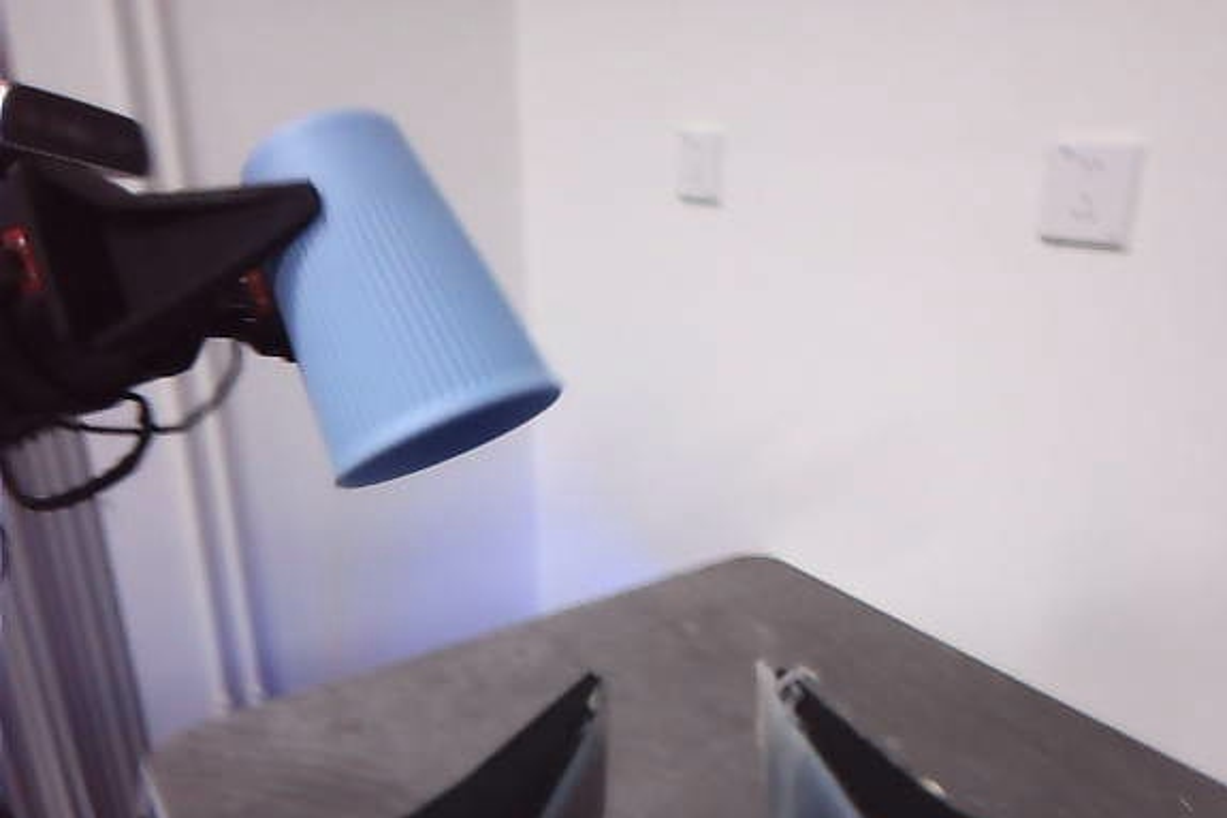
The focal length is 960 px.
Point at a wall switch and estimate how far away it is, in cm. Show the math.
Location: (1093, 180)
Edges: (1044, 188), (1133, 198)
Size in pixels = sqrt((1133 - 1044)^2 + (198 - 188)^2) = 90 px
Real size: about 7.7 cm
Distance = focal length * real size / size in pixels = 960 * 7.7 / 90 = 82.1 cm
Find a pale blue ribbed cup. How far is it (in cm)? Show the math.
Location: (419, 364)
Edges: (284, 320), (476, 255)
Size in pixels = sqrt((476 - 284)^2 + (320 - 255)^2) = 203 px
Real size: about 6.1 cm
Distance = focal length * real size / size in pixels = 960 * 6.1 / 203 = 28.8 cm
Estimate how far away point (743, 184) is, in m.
1.135
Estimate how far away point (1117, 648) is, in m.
0.935
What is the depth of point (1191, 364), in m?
0.813
